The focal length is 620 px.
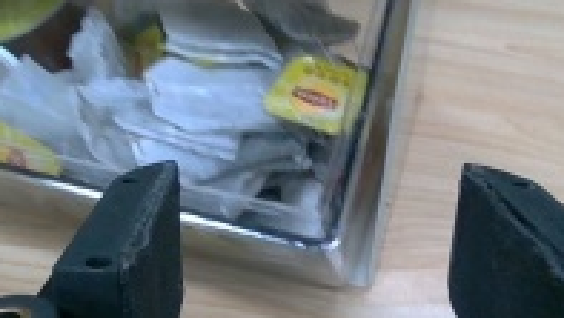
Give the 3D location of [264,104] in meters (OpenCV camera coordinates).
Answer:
(-0.005, -0.017, 0.195)

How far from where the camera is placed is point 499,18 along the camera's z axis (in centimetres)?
36.2

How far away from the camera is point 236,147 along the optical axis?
0.193m

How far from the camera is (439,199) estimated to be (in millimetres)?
266

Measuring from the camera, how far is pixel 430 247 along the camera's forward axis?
9.79 inches

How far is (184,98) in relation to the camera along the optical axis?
7.74 inches

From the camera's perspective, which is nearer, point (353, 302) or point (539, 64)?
point (353, 302)

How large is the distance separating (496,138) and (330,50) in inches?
4.49

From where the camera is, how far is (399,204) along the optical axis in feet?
0.867

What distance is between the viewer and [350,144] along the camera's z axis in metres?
0.172

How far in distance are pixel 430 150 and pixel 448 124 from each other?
0.020 metres

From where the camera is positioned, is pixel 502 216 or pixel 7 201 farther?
pixel 7 201

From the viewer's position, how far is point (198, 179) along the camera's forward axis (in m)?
0.190

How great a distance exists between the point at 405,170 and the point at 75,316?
0.728 feet

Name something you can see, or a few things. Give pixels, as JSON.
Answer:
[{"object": "clear plastic two-level organizer box", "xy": [385, 93]}]

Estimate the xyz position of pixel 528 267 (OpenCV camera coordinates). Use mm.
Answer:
(32, 14, 80)

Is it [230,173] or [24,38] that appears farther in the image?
[24,38]

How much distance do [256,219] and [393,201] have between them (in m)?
0.094
